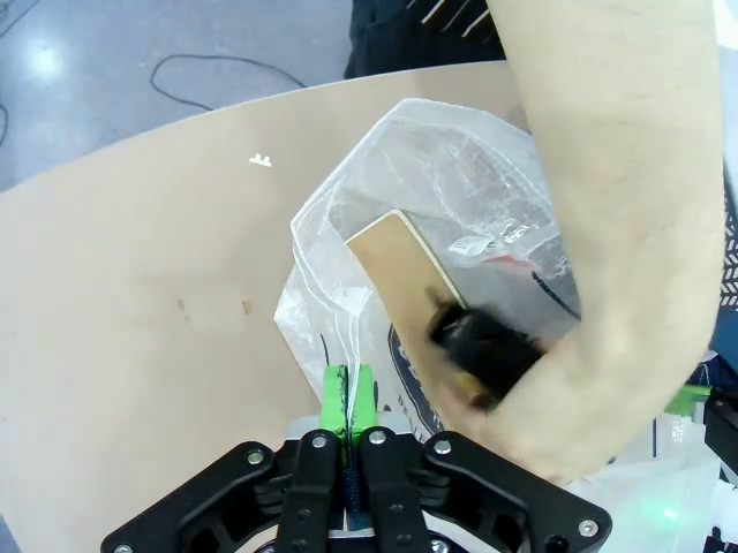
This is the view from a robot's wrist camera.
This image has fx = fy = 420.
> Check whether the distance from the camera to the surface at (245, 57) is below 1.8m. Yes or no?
Yes.
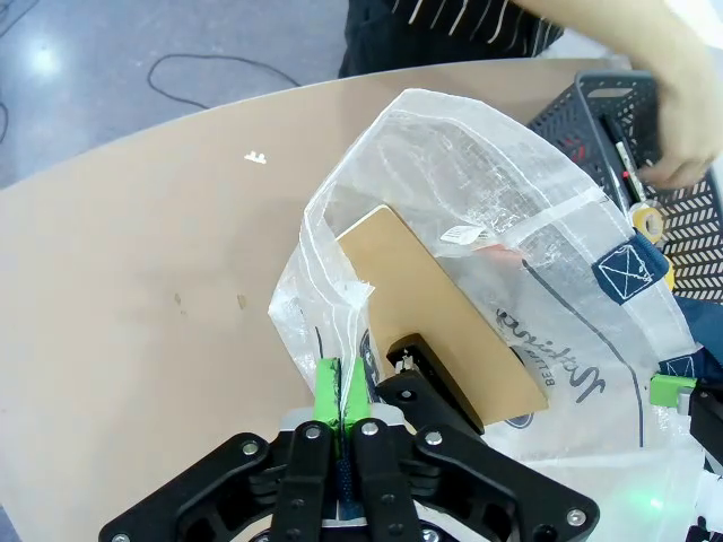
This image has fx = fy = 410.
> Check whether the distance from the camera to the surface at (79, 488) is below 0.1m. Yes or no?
No.
